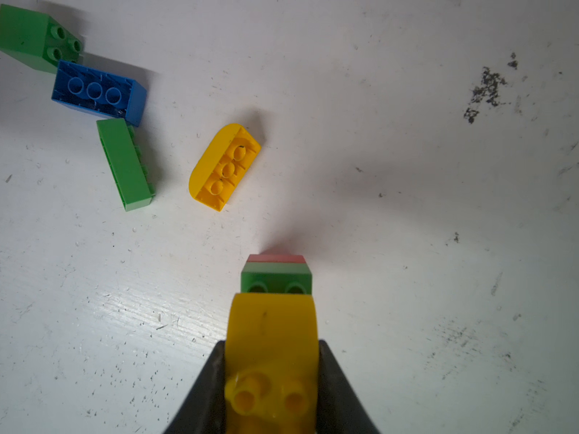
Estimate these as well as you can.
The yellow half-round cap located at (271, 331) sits 83 millimetres from the camera.
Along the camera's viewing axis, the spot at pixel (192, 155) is 212 millimetres out.
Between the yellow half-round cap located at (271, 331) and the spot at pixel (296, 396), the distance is 19 millimetres.
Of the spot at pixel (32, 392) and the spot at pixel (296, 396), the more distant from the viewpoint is the spot at pixel (32, 392).
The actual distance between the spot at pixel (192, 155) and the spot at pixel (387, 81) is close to 185 millimetres.
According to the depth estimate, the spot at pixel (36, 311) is 209 millimetres from the camera.
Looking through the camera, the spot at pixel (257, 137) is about 216 millimetres away.
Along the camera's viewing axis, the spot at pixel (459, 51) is 227 millimetres out.
